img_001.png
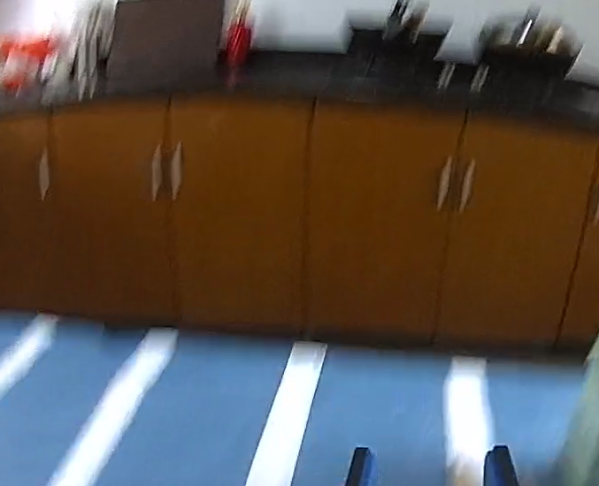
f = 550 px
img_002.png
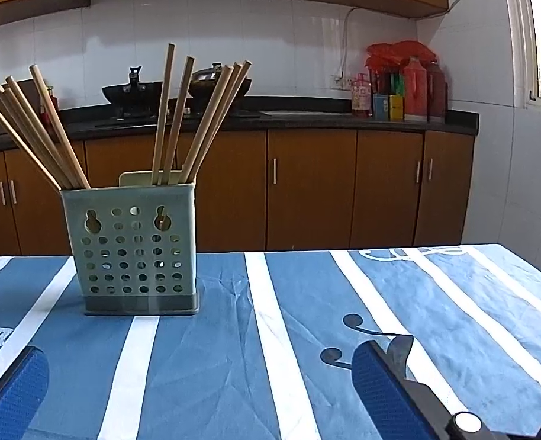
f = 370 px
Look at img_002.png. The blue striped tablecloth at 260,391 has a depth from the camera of 0.27 meters.
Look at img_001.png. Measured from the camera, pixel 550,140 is 1.29 meters away.
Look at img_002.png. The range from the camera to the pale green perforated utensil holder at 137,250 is 0.35 meters.
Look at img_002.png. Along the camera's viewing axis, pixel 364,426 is 0.24 meters out.
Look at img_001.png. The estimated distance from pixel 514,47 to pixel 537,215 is 0.50 meters.
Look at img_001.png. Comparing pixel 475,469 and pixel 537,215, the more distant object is pixel 537,215.
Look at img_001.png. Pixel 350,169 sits 1.39 meters from the camera.
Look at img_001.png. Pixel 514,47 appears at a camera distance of 1.41 meters.
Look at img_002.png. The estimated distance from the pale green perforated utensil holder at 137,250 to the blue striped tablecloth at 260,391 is 0.18 meters.
